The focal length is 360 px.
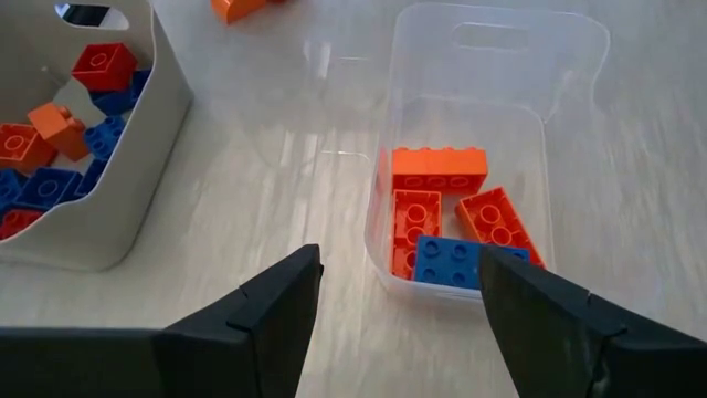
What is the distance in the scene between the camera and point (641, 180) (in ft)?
0.897

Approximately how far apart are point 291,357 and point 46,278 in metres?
0.270

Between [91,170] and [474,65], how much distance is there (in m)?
0.299

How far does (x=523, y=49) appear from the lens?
0.856ft

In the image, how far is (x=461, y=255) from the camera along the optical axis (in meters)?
0.202

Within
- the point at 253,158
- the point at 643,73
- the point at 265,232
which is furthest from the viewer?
the point at 643,73

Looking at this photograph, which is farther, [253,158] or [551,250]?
[253,158]

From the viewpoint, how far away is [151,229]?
267 mm

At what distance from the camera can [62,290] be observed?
249 millimetres

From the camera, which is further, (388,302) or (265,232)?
(265,232)

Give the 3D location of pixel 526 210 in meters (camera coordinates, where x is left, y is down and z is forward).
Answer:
(-0.126, 0.006, 0.265)

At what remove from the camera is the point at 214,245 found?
26.1 cm

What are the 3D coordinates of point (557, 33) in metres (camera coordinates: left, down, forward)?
(-0.140, -0.118, 0.247)

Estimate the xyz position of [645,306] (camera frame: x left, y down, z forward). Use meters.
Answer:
(-0.191, 0.069, 0.234)

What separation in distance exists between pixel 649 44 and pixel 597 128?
12.2 centimetres

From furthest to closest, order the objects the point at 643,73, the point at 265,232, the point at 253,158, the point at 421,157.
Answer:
1. the point at 643,73
2. the point at 253,158
3. the point at 265,232
4. the point at 421,157

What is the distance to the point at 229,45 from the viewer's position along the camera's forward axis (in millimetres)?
348

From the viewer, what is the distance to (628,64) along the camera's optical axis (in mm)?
323

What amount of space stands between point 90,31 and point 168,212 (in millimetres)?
164

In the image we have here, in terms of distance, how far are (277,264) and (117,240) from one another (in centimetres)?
20.9

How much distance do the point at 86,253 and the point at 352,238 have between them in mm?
172

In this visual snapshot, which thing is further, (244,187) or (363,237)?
(244,187)

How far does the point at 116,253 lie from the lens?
0.247 metres
